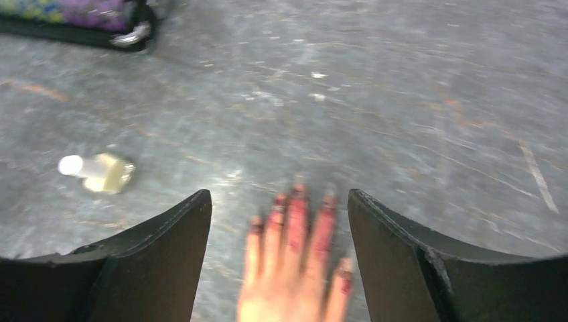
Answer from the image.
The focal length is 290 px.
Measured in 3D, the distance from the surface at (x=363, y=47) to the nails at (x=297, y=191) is 169 millimetres.
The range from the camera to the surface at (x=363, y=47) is 307 millimetres.
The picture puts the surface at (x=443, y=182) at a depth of 274 millimetres.
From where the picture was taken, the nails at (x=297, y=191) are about 269 millimetres away.
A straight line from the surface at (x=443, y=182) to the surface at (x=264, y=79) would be 204 millimetres long.
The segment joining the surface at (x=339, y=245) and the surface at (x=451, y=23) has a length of 261 millimetres.
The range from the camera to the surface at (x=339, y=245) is 267 millimetres.
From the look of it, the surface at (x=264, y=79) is 306 millimetres from the camera.
